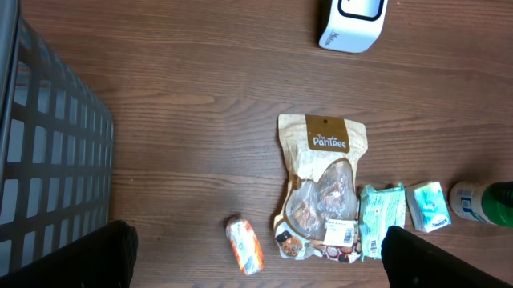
<question>Alignment to the white scanner, two components please: lateral and vertical. A rough figure will do. Use a full sentence.</question>
<answer>To center the white scanner on the tool axis, the gripper moves 148 mm right and 74 mm up.</answer>
<question>how far ahead of the gripper tips is the white scanner along its axis
A rough figure will do. Use a full sentence.</question>
<answer>Along where the gripper points, the separation between its tips and the white scanner is 372 mm.</answer>
